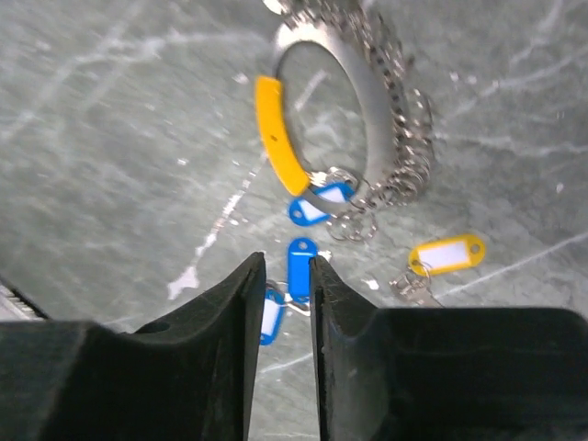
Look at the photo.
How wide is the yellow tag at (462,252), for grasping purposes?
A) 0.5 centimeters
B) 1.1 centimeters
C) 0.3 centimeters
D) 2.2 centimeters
D) 2.2 centimeters
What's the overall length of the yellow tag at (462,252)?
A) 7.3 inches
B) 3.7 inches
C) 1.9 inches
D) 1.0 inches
C) 1.9 inches
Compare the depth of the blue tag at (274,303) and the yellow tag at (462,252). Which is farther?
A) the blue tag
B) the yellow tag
A) the blue tag
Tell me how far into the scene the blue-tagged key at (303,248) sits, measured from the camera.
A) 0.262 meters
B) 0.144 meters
A) 0.262 meters
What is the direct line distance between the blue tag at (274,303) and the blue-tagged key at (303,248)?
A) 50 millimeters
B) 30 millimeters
A) 50 millimeters
